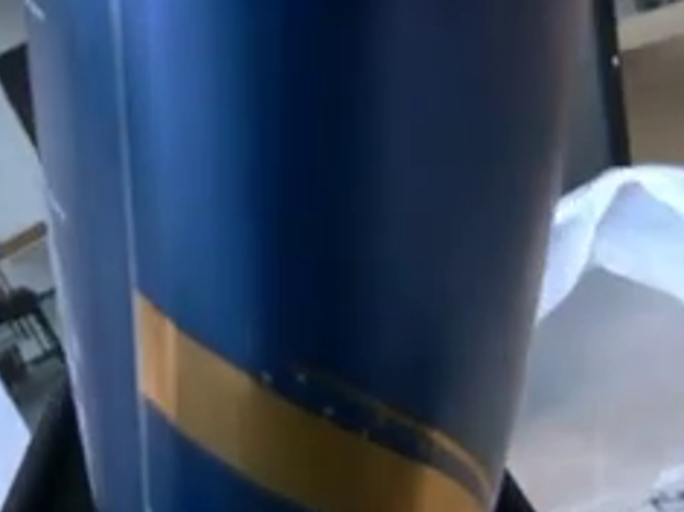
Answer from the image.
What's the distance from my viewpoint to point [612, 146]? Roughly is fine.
roughly 25 in

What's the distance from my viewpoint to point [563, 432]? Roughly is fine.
roughly 25 in

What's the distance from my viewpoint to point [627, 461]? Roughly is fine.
roughly 22 in

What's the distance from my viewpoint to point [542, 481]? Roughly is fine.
roughly 23 in

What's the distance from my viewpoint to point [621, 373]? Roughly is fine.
roughly 25 in

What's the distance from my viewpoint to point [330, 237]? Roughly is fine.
roughly 2 in

